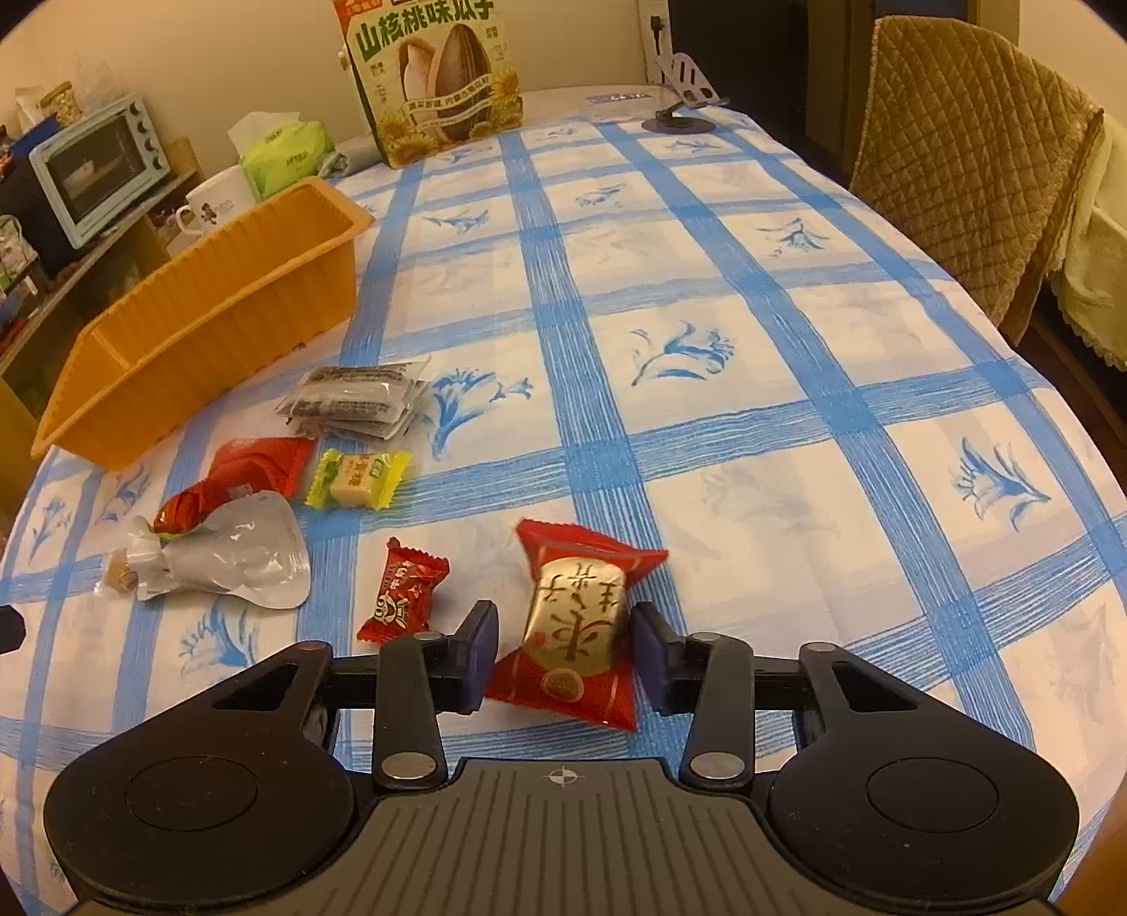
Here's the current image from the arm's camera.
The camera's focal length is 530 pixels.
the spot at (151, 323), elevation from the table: 2.6cm
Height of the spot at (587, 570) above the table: 4.4cm
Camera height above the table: 16.8cm
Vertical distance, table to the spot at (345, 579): 0.0cm
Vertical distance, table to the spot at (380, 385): 2.1cm
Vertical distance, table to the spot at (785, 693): 7.7cm
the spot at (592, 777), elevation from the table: 10.3cm
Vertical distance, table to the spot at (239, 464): 2.5cm
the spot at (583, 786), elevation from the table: 10.4cm
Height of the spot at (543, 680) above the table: 3.5cm
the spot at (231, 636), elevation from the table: 0.0cm
